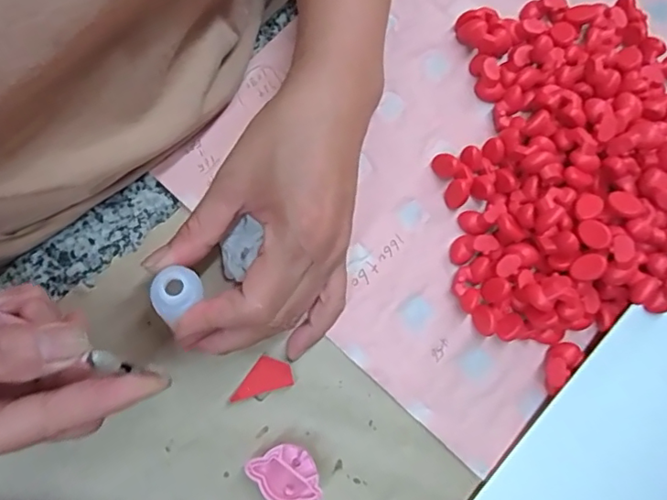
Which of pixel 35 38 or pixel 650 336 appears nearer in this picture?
pixel 35 38

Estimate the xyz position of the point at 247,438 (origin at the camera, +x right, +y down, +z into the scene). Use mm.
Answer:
(-46, 97, 286)

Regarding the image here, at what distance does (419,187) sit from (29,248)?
0.221 meters

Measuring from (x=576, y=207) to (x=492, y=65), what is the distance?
0.095 m

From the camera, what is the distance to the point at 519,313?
1.021 ft

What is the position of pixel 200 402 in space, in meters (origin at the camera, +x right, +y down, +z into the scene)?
(-0.071, 0.080, 0.286)

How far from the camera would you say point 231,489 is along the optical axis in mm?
281

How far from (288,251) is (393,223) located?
103 millimetres

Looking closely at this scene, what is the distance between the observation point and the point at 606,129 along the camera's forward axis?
0.311 meters

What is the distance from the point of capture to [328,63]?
25.7cm

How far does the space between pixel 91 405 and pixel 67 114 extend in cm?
12.5

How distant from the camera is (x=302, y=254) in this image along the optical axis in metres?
0.233

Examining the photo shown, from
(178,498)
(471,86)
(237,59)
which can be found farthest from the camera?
(471,86)

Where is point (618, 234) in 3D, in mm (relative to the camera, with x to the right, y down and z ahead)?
(145, -9, 295)

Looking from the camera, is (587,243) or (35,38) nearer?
(35,38)

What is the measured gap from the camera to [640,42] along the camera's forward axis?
1.140 feet

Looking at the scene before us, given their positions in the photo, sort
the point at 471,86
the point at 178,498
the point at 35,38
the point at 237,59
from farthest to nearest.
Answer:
the point at 471,86 > the point at 237,59 > the point at 178,498 > the point at 35,38

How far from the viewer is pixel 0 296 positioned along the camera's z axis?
0.240m

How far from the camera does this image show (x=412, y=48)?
0.336 metres

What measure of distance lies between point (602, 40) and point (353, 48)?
0.168 m

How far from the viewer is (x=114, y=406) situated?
212 mm

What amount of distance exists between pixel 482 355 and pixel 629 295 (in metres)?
0.081

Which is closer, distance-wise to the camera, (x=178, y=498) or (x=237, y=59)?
(x=178, y=498)
